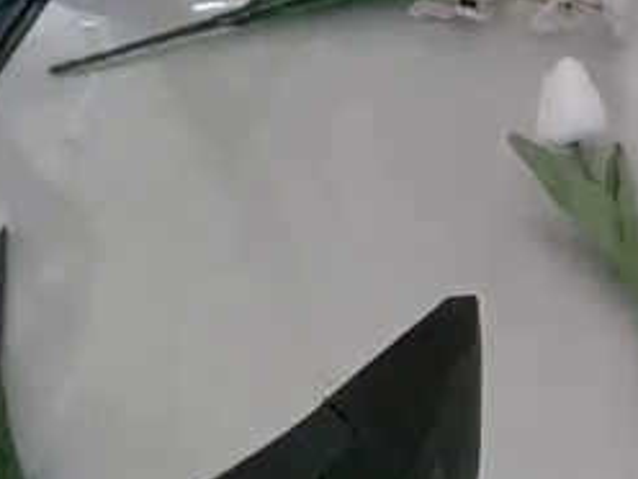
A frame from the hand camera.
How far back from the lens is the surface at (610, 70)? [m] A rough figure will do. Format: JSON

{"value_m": 0.40}

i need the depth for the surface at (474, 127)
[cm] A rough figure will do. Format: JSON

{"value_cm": 40}

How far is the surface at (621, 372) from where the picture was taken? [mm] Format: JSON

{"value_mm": 291}

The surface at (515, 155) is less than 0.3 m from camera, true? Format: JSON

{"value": false}

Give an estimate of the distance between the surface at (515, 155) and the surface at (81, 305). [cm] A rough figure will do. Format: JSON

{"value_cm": 20}

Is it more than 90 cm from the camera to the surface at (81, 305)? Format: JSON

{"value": false}

